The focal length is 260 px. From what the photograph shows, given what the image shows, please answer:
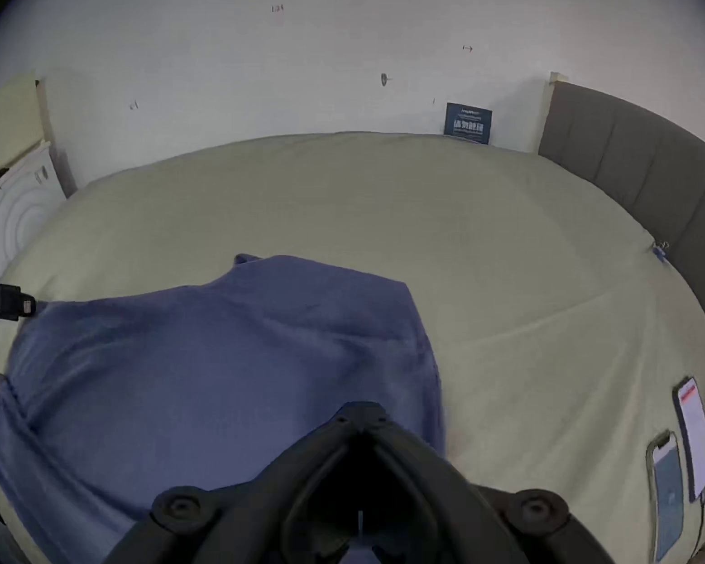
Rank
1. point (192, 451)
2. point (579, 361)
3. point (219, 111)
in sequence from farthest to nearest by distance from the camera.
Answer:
1. point (219, 111)
2. point (579, 361)
3. point (192, 451)

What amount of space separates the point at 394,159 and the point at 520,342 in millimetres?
431

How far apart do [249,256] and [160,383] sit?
15.6cm

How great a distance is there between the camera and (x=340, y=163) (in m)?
0.472

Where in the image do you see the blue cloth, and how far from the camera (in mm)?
(211, 365), 161 mm

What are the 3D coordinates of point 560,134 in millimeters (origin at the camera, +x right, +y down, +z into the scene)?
(649, -478, 545)

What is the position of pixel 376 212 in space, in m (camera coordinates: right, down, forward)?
(0.030, -0.091, 0.328)

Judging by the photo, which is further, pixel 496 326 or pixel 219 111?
pixel 219 111

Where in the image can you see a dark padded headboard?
[682,226]

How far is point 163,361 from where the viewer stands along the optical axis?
16.3cm

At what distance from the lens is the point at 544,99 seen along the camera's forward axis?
591 mm

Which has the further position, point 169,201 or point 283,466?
point 169,201

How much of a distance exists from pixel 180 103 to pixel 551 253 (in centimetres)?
114.4

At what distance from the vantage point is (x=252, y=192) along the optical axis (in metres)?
0.391

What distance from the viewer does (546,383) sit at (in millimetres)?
157

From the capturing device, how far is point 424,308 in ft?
0.705

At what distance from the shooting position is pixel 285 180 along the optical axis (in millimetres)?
417

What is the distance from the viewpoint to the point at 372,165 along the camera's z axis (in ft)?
1.528

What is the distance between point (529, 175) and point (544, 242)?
0.299 m
